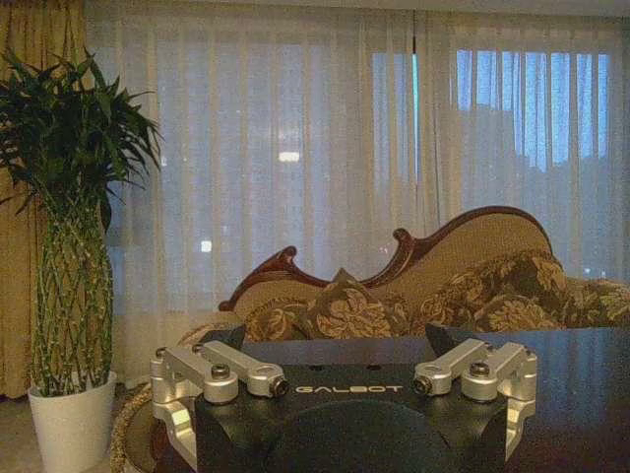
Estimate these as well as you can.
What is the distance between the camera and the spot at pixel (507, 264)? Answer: 1732 millimeters
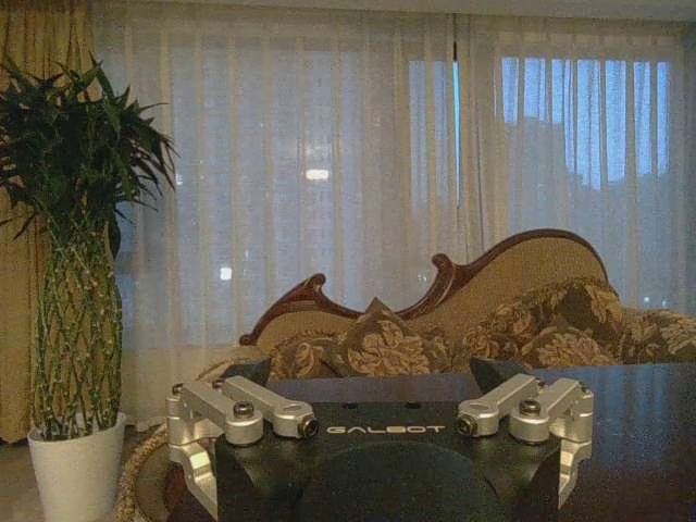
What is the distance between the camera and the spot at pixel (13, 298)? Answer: 2186 millimeters
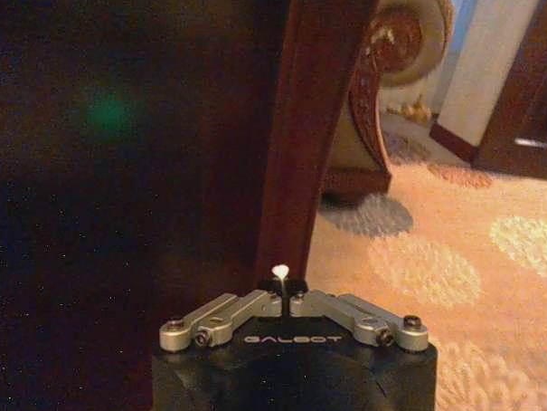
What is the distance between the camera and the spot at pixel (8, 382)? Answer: 484 millimeters
